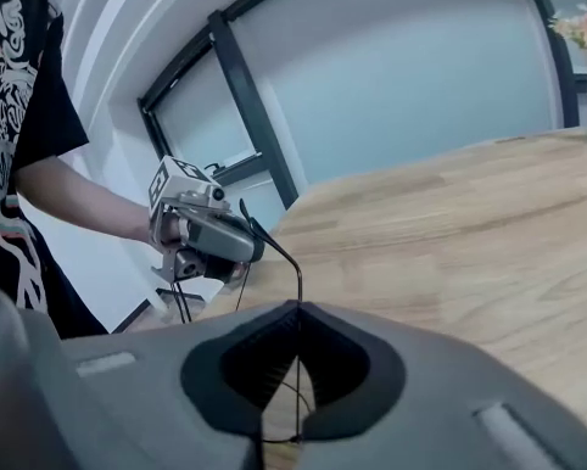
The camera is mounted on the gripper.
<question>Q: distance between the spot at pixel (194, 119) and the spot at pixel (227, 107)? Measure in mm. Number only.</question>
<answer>301</answer>
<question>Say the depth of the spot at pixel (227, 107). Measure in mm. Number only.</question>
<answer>926</answer>
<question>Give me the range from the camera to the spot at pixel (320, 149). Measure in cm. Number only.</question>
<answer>92.2</answer>
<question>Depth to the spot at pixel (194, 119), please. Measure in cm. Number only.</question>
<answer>103.0</answer>
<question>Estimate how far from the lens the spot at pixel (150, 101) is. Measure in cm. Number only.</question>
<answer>97.2</answer>
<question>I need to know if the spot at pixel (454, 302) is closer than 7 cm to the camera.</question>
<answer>Nope.</answer>
